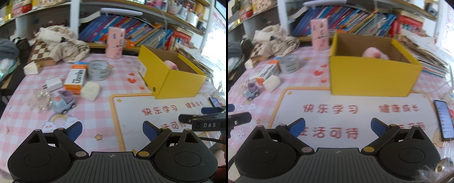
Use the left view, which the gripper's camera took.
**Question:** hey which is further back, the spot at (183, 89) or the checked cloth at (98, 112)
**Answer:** spot at (183, 89)

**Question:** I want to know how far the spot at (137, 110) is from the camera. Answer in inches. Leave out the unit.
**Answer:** 11.6

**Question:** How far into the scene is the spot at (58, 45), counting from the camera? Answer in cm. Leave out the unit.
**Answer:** 39.5

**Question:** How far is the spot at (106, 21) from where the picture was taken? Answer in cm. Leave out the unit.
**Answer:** 54.1

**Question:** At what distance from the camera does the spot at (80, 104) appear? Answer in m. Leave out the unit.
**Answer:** 0.288

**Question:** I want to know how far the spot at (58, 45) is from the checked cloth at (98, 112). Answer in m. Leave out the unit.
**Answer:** 0.348

